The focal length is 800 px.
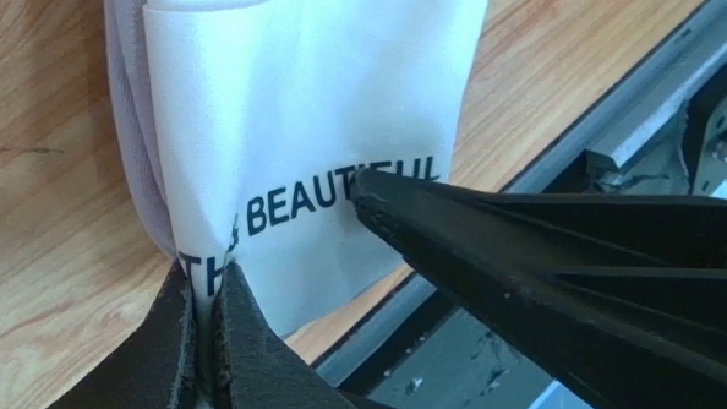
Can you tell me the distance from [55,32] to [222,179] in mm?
38

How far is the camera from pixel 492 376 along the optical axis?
34.5cm

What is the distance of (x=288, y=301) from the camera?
16.1cm

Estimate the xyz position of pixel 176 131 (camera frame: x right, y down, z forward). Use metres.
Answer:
(-0.029, -0.011, 0.121)

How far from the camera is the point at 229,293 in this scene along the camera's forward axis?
4.88 inches

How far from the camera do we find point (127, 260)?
0.538ft

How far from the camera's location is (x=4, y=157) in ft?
0.425

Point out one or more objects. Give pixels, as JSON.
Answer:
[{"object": "cream band", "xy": [318, 97]}]

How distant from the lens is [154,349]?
98 millimetres

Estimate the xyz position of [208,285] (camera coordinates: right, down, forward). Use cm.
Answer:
(-2.5, 1.3, 12.8)

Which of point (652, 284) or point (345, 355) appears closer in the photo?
point (652, 284)

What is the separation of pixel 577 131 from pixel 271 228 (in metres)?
0.186

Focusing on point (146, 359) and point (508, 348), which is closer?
point (146, 359)

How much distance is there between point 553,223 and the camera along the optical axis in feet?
0.554

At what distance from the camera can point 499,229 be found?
16.0 cm

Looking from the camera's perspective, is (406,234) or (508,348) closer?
(406,234)

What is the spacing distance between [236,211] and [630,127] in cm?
23.5

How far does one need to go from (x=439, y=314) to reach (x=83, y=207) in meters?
0.165
